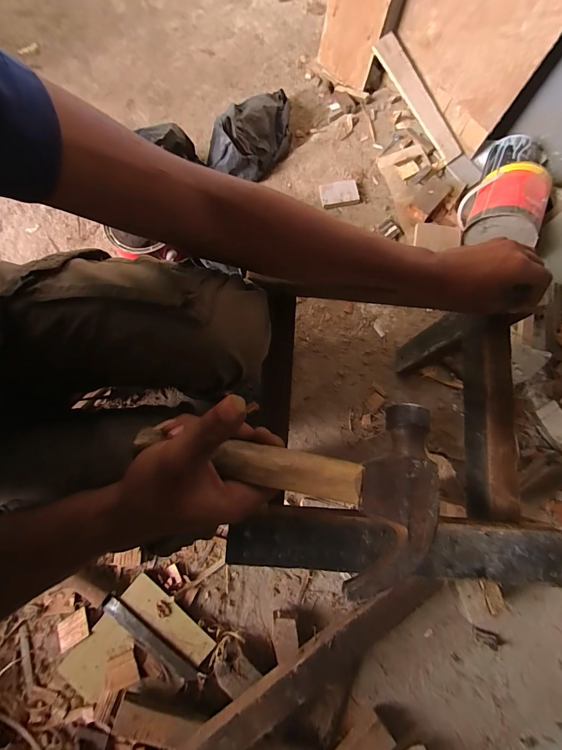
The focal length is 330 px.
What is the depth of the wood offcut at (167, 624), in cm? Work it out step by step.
Edge pixels: (130, 584), (208, 654)
Actual span parallel to the image plane ≈ 20.8 cm
Span in pixels = √((208 − 130)² + (654 − 584)²) = 105 px
Depth = focal length × actual span ÷ span in pixels = 330 × 20.8 ÷ 105 = 65.4 cm
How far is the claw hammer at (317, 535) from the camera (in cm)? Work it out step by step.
Edge pixels: (219, 476), (438, 476)
Actual span parallel to the image plane ≈ 14.9 cm
Span in pixels = 438 − 219 = 219 px
Depth = focal length × actual span ÷ span in pixels = 330 × 14.9 ÷ 219 = 22.5 cm
